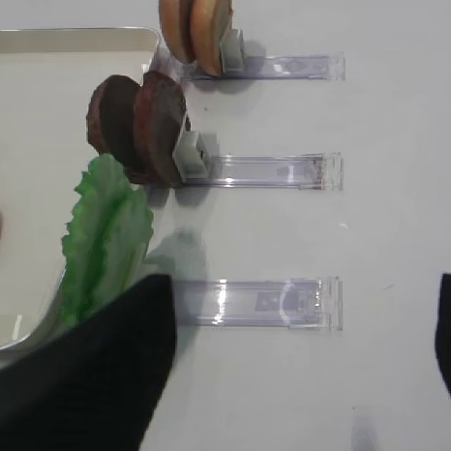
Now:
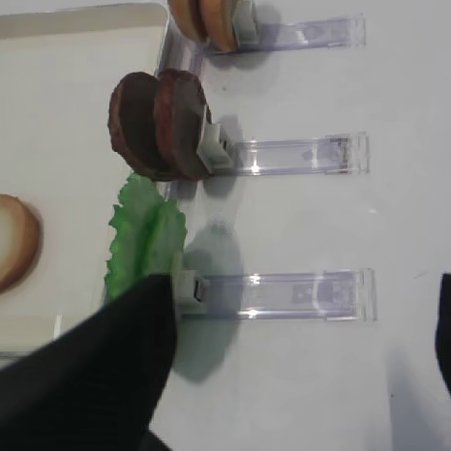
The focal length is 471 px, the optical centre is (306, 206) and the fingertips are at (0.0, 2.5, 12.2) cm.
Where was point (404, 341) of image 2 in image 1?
[370, 352]
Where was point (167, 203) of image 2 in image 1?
[136, 192]
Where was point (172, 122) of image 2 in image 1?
[152, 117]
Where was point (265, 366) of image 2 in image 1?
[223, 373]
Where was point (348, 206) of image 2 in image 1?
[320, 219]
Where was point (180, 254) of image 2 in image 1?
[143, 248]
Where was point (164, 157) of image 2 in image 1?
[139, 152]
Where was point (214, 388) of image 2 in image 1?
[173, 393]
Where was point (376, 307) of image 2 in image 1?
[342, 317]
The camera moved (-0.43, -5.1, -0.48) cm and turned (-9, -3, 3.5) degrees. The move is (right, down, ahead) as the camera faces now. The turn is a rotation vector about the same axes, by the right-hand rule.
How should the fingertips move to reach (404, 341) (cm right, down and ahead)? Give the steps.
In image 1: (370, 352)
Lens distortion: small
With the camera's turn undone = (370, 352) rotated by (9, 3, -3.5) degrees = (399, 270)
Shift in y = 270 - 341 = -71 px
Pixels from centre = 270 - 206 = 64 px
Depth = (focal length * move down - pixels from centre * move ahead) / shift = (471 * (-5.1) - 64 * (-0.48)) / (-71) = (-2402.1 - (-30.72)) / (-71) = -2371.38 / (-71) = 33.4 cm
Right of the camera = (x - centre x) * depth / focal length = (404 - 306) * 33.4 / 471 = 6.9 cm
Down from the camera = (y - centre y) * depth / focal length = (341 - 206) * 33.4 / 471 = 9.6 cm
Offset = (right, down, depth) - fingertips = (6.9, 9.6, 33.4) - (0.0, 2.5, 12.2) = (6.9, 7.1, 21.2) cm
If I closed now, would that point be between the fingertips? no
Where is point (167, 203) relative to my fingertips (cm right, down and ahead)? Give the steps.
In image 1: (136, 192)
Lens distortion: small
With the camera's turn undone = (136, 192) rotated by (9, 3, -3.5) degrees = (158, 128)
Shift in y = 128 - 203 = -75 px
Pixels from centre = 128 - 206 = -78 px
Depth = (focal length * move down - pixels from centre * move ahead) / shift = (471 * (-5.1) - (-78) * (-0.48)) / (-75) = (-2402.1 - 37.44) / (-75) = -2439.54 / (-75) = 32.5 cm
Right of the camera = (x - centre x) * depth / focal length = (167 - 306) * 32.5 / 471 = -9.6 cm
Down from the camera = (y - centre y) * depth / focal length = (203 - 206) * 32.5 / 471 = -0.2 cm
Offset = (right, down, depth) - fingertips = (-9.6, -0.2, 32.5) - (0.0, 2.5, 12.2) = (-9.6, -2.7, 20.3) cm
If I closed now, would that point be between the fingertips? no
